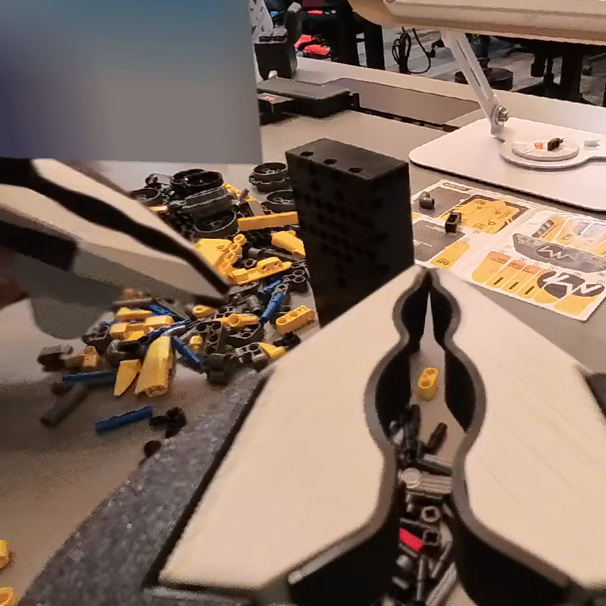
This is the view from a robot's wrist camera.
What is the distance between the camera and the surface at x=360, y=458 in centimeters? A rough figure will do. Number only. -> 8
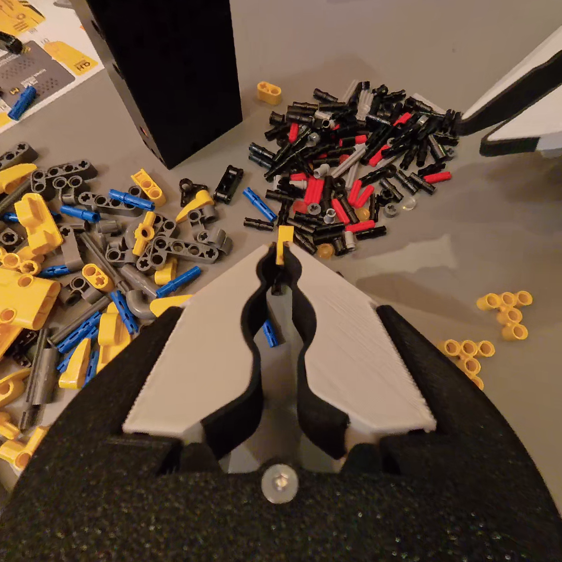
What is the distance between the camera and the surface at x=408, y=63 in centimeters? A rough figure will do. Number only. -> 22
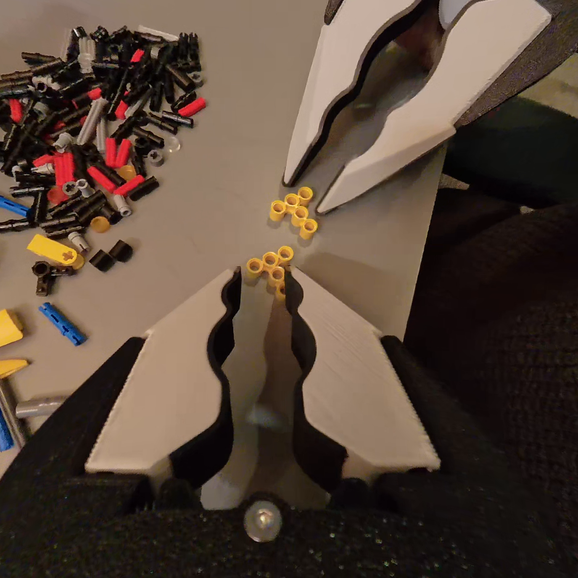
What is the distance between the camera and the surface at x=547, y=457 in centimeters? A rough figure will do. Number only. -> 13
